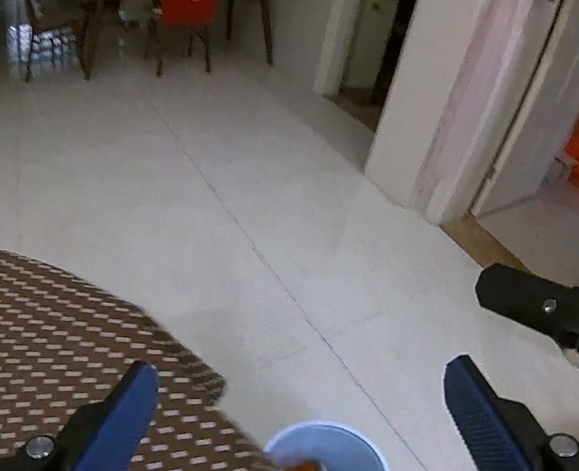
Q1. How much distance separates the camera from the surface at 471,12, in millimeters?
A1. In camera coordinates, the surface at 471,12 has a depth of 1164 millimeters.

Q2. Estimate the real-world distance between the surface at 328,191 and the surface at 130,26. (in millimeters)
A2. Going straight from the surface at 328,191 to the surface at 130,26 covers 3086 millimeters.

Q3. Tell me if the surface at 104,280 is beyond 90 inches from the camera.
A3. No

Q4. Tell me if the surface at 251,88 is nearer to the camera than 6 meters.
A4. Yes

